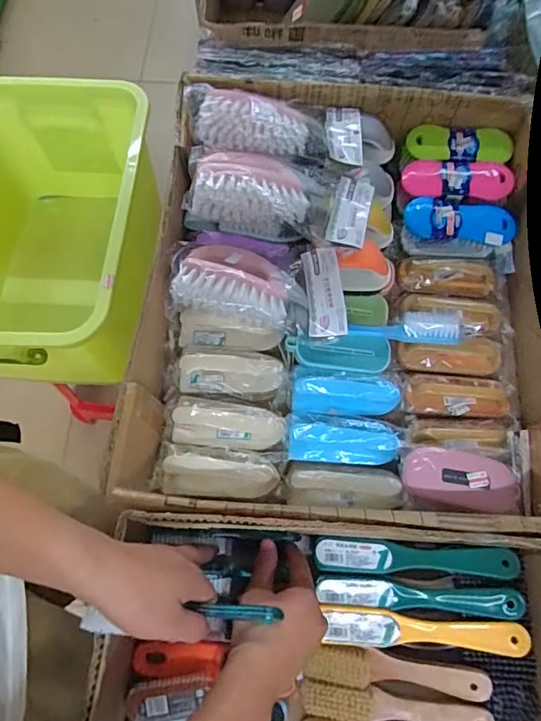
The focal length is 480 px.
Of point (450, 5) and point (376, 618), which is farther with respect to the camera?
point (450, 5)

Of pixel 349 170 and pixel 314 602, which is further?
pixel 349 170

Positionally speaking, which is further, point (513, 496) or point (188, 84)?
point (188, 84)

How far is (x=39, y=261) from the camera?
1158 mm

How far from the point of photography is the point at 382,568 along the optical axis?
537mm

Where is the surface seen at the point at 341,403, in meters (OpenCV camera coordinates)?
(0.089, 0.053, 0.597)

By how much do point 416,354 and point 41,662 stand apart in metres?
0.537

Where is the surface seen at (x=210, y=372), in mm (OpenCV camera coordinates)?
(-74, 14, 599)

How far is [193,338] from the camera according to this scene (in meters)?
0.635

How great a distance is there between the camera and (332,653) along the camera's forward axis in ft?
1.678

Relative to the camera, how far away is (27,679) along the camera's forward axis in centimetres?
44.7

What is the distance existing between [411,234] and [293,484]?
1.237 feet

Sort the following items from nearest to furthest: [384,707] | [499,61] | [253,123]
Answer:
[384,707], [253,123], [499,61]

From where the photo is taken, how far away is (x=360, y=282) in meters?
0.617

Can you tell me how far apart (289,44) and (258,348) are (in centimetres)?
44.7

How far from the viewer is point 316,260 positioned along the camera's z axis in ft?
1.982

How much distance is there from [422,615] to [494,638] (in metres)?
0.074

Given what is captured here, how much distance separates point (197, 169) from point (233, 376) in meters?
0.257

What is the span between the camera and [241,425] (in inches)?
22.74

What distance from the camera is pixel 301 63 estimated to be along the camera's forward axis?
0.685 meters

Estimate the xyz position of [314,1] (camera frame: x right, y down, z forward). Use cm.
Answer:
(6.2, -50.9, 68.2)

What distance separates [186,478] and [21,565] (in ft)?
0.755

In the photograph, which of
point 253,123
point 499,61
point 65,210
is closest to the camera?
point 253,123
